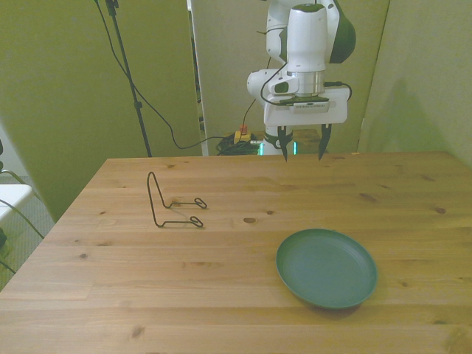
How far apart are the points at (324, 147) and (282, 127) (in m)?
0.12
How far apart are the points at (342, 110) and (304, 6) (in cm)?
23.8
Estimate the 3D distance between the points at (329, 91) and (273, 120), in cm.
14.3
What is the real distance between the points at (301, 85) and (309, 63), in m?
0.05
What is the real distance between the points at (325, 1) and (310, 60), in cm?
24.1
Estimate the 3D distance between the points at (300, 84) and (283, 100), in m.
0.05
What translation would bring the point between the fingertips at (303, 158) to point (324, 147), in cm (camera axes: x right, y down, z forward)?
4.8, -2.4, -2.8
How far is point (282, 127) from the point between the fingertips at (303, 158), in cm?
10.6
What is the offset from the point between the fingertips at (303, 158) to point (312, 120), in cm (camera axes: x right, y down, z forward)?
0.6, -8.6, -6.4
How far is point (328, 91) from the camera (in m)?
0.67
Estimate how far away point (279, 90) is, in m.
0.65
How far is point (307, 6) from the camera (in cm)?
60.5
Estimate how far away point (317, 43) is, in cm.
59.6
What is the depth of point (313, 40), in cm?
59.3
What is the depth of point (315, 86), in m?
0.63
